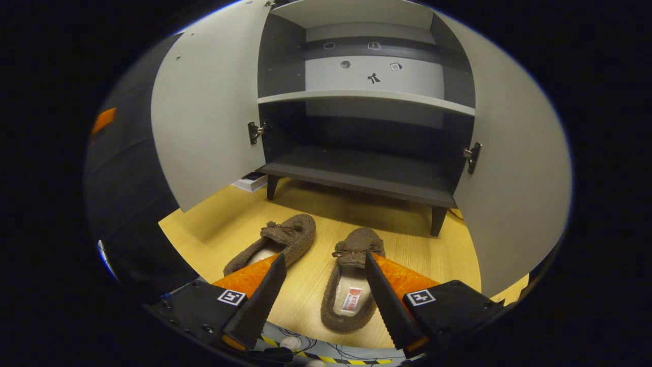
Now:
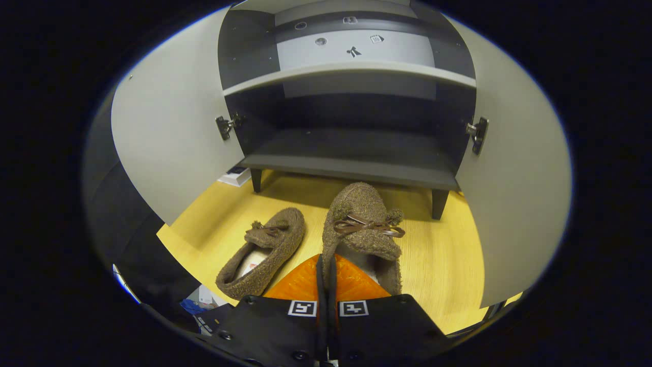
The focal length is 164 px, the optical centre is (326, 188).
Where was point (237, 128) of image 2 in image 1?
[264, 136]
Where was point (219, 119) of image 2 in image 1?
[251, 124]
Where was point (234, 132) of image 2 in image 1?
[261, 138]
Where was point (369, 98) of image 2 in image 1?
[382, 124]
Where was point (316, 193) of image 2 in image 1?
[326, 206]
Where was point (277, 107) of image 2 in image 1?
[299, 124]
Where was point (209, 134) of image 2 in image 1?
[239, 135]
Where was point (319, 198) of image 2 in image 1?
[328, 210]
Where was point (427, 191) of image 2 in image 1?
[427, 212]
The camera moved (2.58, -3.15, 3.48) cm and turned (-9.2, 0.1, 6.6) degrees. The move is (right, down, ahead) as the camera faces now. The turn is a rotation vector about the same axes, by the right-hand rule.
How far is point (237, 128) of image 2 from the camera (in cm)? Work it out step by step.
Same point in image 1: (264, 136)
Lens distortion: too large to triangulate
Depth ≈ 31.9 cm
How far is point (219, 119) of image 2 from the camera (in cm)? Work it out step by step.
Same point in image 1: (251, 124)
Lens distortion: too large to triangulate
Depth ≈ 26.1 cm
